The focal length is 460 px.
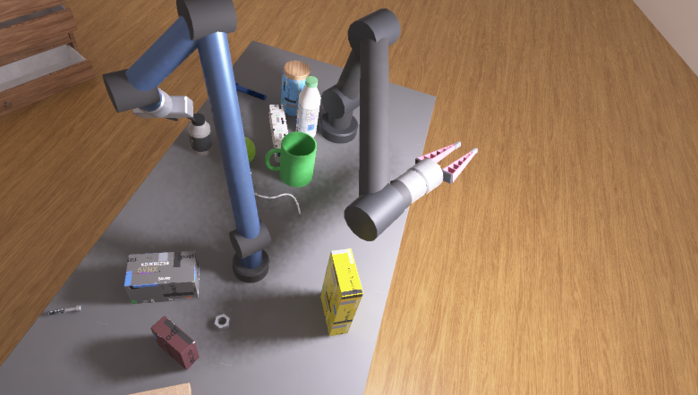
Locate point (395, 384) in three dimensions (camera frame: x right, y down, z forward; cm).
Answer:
(15.4, 62.9, 152.8)

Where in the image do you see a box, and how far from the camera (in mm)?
[162, 277], 849 mm

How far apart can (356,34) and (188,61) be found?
5.541 ft

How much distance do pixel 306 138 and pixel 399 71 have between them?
5.525ft

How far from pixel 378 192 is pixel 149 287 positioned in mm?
454

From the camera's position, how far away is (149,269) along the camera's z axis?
0.85 metres

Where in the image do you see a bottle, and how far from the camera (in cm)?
[200,136], 108.9 cm

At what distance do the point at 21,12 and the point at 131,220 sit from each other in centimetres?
138.2

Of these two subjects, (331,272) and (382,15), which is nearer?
(331,272)

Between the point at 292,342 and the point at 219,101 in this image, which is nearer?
the point at 219,101

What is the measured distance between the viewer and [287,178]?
1.11 meters

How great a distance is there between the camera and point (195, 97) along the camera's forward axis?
7.337ft

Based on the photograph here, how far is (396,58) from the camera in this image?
8.902ft

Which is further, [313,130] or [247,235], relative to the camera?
[313,130]

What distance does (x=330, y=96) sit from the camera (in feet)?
3.77

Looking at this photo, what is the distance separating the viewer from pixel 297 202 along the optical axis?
1.09 meters

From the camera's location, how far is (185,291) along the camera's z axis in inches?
34.60

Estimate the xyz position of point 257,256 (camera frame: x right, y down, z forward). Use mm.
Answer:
(-181, 117, 906)

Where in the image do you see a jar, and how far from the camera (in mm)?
[293,85], 1193 mm

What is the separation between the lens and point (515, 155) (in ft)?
7.69
